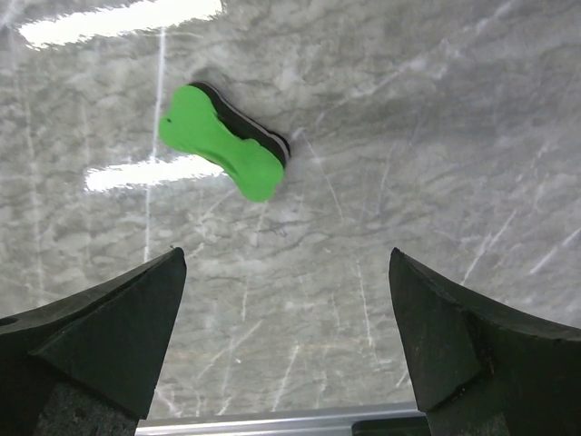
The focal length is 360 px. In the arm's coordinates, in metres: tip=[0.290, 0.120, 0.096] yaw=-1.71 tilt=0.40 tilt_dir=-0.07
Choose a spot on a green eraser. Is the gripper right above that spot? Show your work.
Green eraser: at (202, 126)
Where the gripper would land: (295, 181)
Error right in the picture ≈ -0.048 m
Error up in the picture ≈ 0.040 m
Picture right, in the arm's axes = (cos(yaw), sin(yaw)) = (cos(-1.71), sin(-1.71)) = (-0.139, -0.990)
Picture up, in the arm's axes = (-sin(yaw), cos(yaw)) = (0.990, -0.139)
Move = error right · picture right + error up · picture up = -0.048 · (-0.139, -0.990) + 0.040 · (0.990, -0.139) = (0.046, 0.042) m
Goal = tip + move = (0.290, 0.120) + (0.046, 0.042) = (0.336, 0.162) m
Distance to move = √(0.046² + 0.042²) = 0.062 m
Lined up (within 0.02 m)? 0.062 ≥ 0.02, so no
